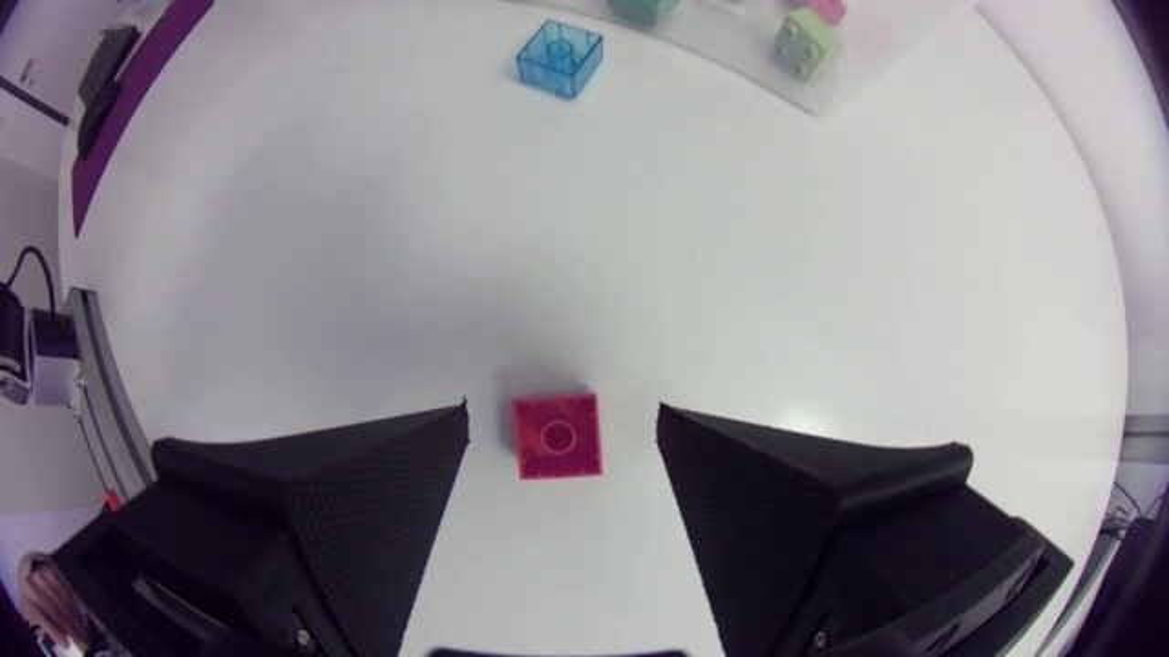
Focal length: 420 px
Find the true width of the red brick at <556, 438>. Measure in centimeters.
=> About 3.1 cm.
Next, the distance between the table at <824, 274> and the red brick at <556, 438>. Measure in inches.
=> My estimate is 5.7 in.
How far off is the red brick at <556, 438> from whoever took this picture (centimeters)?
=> That's 15.2 cm.
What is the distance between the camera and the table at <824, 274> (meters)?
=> 0.173 m or so.
